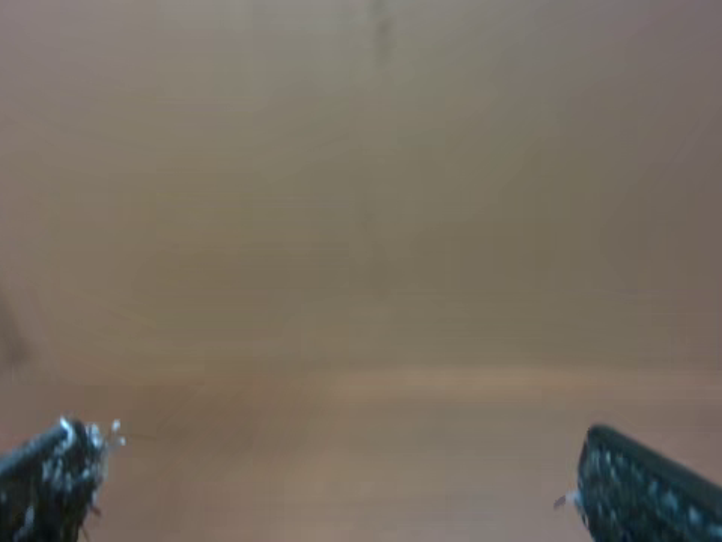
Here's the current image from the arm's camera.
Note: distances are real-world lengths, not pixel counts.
The straight-line distance between point (358, 285) and point (60, 36) is 60.0 centimeters.
From the viewpoint of this photo, point (497, 247) is 73.6 centimeters away.
The estimated depth of point (467, 292) from the camera is 78.1 centimeters.
The distance from point (600, 279) to point (196, 191) is 64.4 centimeters.
The estimated depth of point (358, 285) from the camera is 81.5 centimeters.
Going straight from point (71, 44) to point (497, 247) covers 71.8 centimeters.
